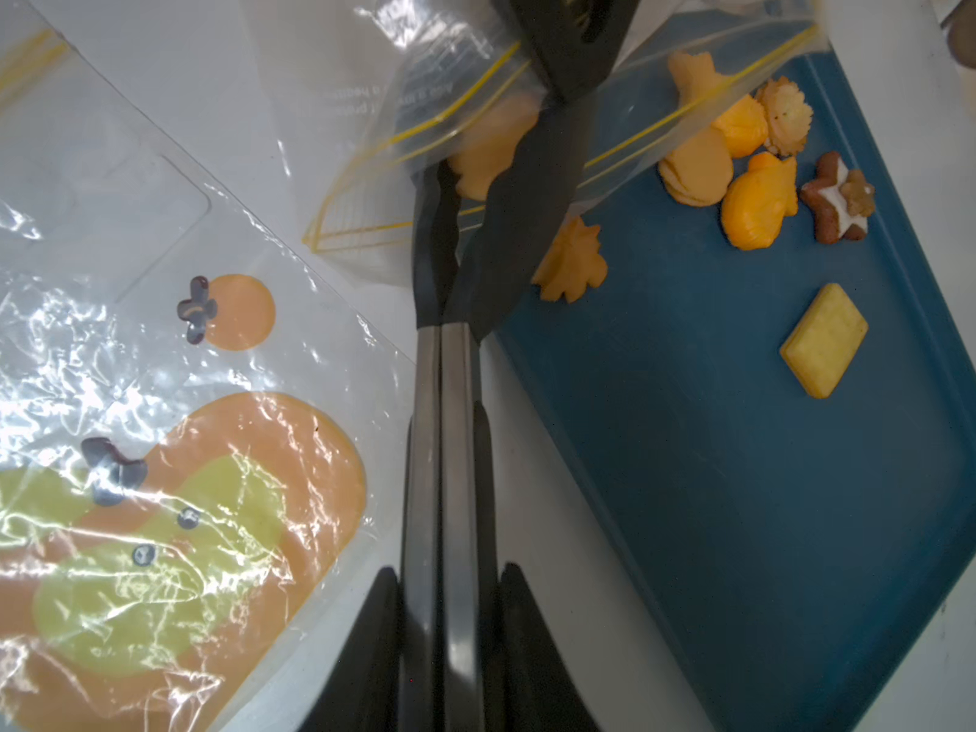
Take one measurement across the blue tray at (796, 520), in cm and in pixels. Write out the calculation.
True size ≈ 30.0 cm
Opposite edges: (652, 172), (911, 644)
Size in the image = sqrt((911 - 652)^2 + (644 - 172)^2) = 538 px
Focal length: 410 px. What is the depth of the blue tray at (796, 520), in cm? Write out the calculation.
Distance from the camera = focal length * true size / size in the image = 410 * 30.0 / 538 = 22.9 cm
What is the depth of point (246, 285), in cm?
16.1
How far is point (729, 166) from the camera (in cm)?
21.3
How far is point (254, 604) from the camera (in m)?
0.155
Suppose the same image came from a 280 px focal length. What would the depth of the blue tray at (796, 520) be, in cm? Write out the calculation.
Distance from the camera = focal length * true size / size in the image = 280 * 30.0 / 538 = 15.6 cm
